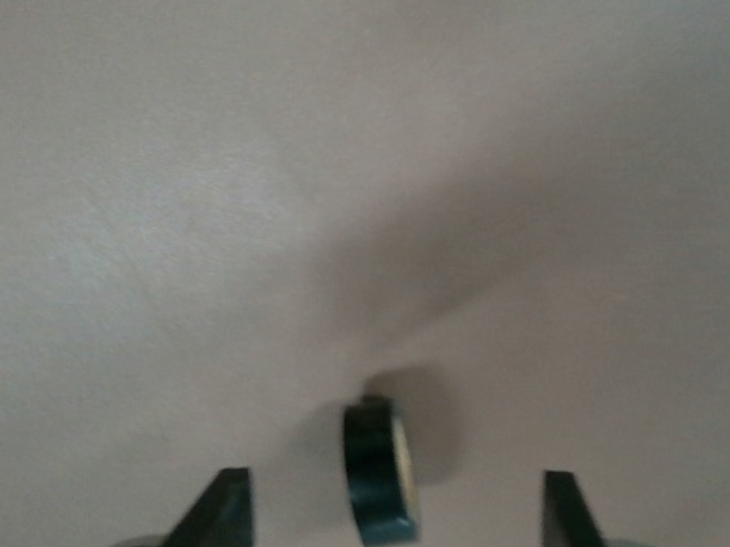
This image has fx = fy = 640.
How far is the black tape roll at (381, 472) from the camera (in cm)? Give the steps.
Real size ~ 5.3 cm
Opposite edges: (368, 397), (388, 546)
Size in the image = sqrt((388 - 368)**2 + (546 - 397)**2) = 150 px
Distance from the camera = focal length * real size / size in the image = 640 * 5.3 / 150 = 22.6 cm
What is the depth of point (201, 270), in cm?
23.7
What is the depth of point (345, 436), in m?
0.222
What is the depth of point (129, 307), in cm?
23.9
